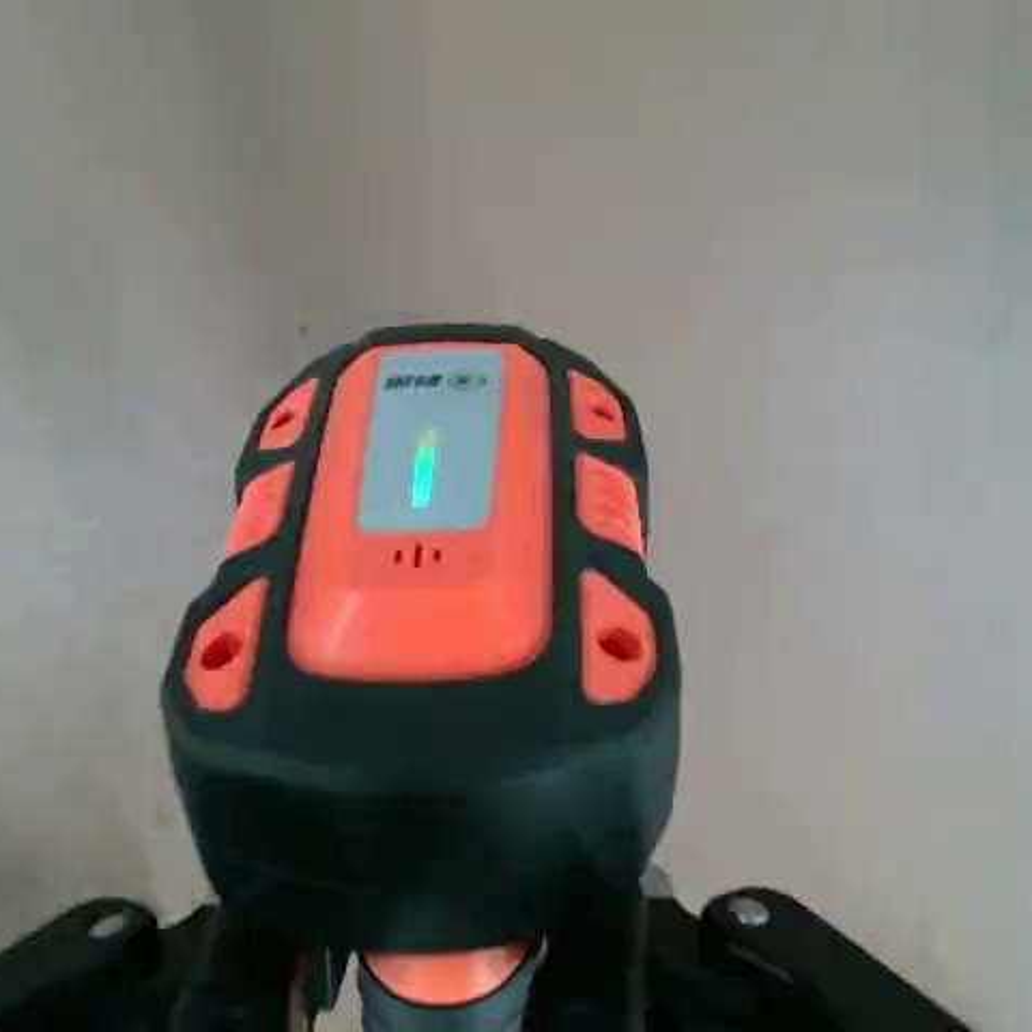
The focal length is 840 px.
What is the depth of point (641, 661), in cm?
10.6
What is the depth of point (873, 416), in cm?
41.4
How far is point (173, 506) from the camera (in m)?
0.446
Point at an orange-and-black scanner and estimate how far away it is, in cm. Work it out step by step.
Position in the image: (422, 682)
Edges: (170, 664), (678, 664)
Apparent size = 678 - 170 = 508 px
Physical size ≈ 6.4 cm
Distance = focal length · physical size / apparent size = 840 · 6.4 / 508 = 10.6 cm
